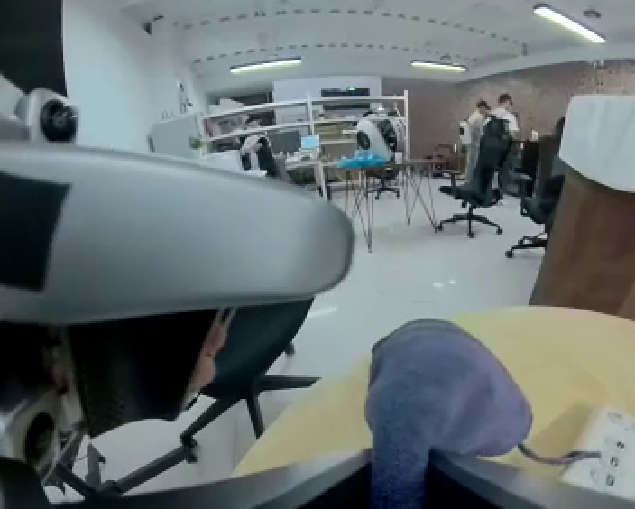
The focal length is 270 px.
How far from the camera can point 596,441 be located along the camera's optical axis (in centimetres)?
8.6

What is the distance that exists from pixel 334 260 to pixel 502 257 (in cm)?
242.0

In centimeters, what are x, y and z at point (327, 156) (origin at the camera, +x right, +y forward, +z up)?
(12.9, 502.6, 177.6)

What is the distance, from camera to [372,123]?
2.319m

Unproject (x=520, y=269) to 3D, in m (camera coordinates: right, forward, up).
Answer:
(1.542, 1.712, -0.055)

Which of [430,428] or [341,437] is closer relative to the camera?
[430,428]

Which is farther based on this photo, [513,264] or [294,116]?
[294,116]

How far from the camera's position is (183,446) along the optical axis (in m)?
0.878

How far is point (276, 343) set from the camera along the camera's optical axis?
2.453ft

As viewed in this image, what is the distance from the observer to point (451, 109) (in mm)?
4995

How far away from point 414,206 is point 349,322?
8.505 ft

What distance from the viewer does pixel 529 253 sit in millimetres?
1929

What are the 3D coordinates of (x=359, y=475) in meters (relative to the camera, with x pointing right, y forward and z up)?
(0.009, 0.068, -0.070)

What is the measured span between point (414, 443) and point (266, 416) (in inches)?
45.61

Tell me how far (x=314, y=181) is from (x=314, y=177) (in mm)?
79

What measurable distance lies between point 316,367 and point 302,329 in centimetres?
33.9

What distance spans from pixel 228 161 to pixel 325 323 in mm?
1777

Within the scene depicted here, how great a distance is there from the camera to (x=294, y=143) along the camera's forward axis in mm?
4820

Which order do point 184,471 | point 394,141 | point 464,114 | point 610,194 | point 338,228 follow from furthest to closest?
1. point 464,114
2. point 394,141
3. point 184,471
4. point 610,194
5. point 338,228

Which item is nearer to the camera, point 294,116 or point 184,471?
point 184,471

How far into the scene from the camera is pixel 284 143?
4.770m

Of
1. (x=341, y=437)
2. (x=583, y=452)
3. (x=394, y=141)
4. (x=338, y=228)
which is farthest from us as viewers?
(x=394, y=141)

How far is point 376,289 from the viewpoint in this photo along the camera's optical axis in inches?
71.87
